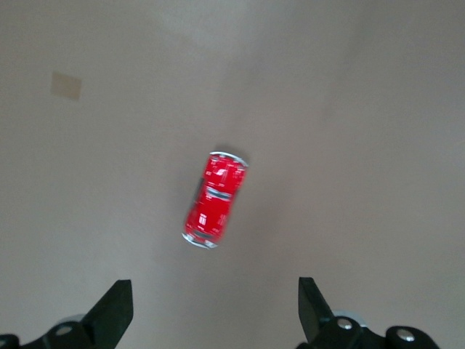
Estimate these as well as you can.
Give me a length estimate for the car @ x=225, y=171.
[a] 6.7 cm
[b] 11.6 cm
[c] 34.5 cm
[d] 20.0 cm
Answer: b
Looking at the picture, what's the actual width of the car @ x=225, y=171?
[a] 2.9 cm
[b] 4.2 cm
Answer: b
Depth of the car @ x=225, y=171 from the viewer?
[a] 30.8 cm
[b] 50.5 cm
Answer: a
